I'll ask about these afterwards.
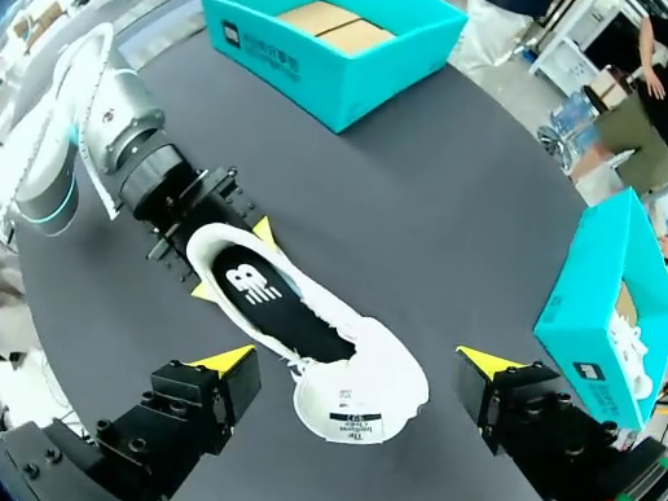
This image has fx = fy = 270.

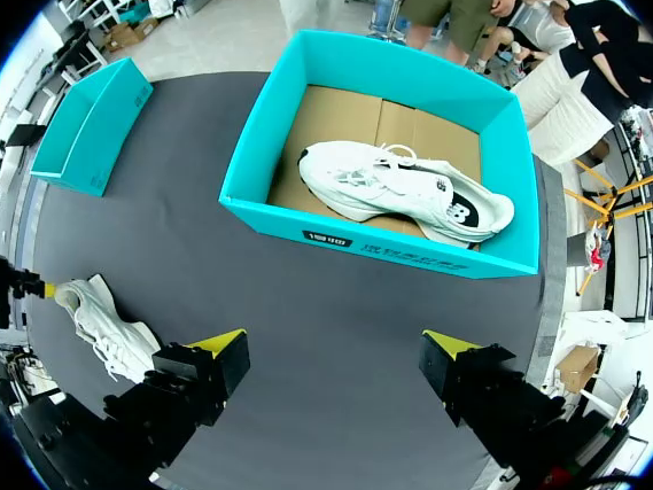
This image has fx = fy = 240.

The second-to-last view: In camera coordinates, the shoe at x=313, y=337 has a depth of 27.0 cm.
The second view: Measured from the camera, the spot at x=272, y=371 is 32.2 cm away.
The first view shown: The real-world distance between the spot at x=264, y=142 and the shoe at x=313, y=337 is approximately 26.5 cm.
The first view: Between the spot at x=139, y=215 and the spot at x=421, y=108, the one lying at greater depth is the spot at x=421, y=108.
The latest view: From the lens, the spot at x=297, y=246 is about 34.8 cm away.
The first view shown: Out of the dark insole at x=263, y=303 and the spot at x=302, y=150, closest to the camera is the dark insole at x=263, y=303.
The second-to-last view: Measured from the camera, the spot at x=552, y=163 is 39.3 cm away.
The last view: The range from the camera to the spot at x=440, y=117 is 38.0 cm.
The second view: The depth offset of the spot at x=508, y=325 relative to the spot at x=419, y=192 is 7.6 cm.
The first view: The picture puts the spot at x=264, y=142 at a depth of 35.4 cm.
